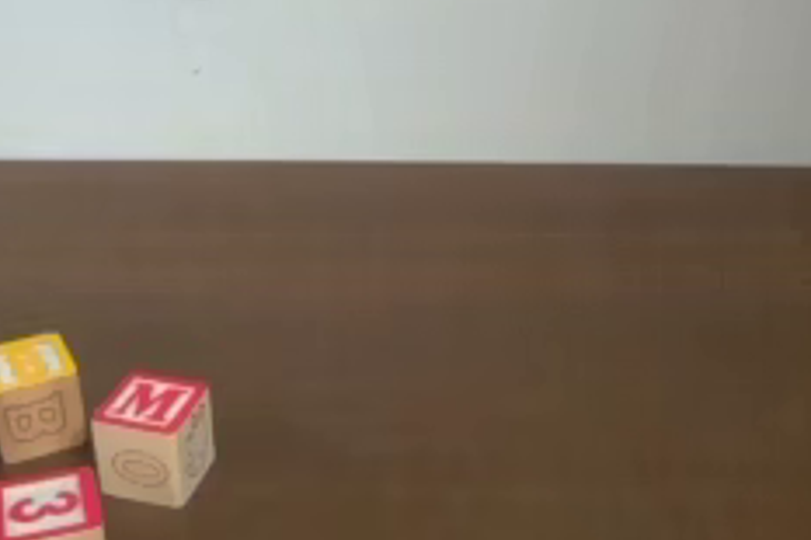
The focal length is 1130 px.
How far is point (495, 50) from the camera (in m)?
0.601
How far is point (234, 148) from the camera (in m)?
0.630
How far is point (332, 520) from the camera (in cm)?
37.1
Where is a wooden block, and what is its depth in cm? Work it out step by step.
Position in the image: (158, 419)
Opposite edges: (154, 378), (154, 499)
Apparent span = 499 - 378 = 121 px
Physical span ~ 4.0 cm
Distance from the camera = focal length * physical span / apparent span = 1130 * 4.0 / 121 = 37.4 cm
